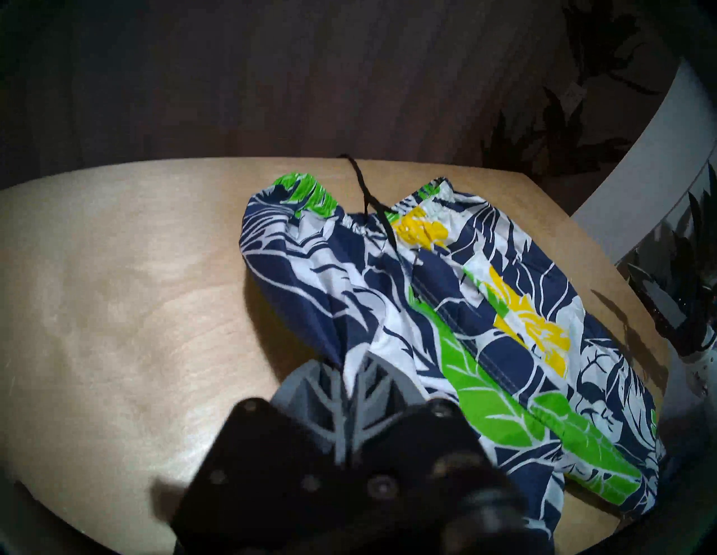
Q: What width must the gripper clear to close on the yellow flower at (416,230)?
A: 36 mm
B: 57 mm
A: B
